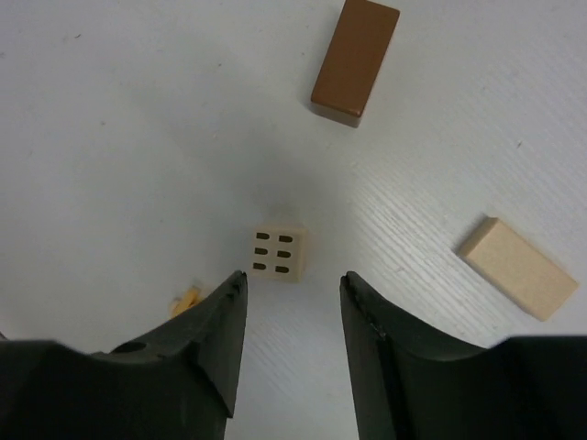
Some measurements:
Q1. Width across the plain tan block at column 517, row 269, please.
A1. 3.0cm

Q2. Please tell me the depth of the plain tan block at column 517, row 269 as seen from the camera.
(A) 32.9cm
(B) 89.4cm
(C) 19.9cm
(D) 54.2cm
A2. (C)

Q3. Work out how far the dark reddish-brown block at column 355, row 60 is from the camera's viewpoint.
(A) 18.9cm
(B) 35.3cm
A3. (A)

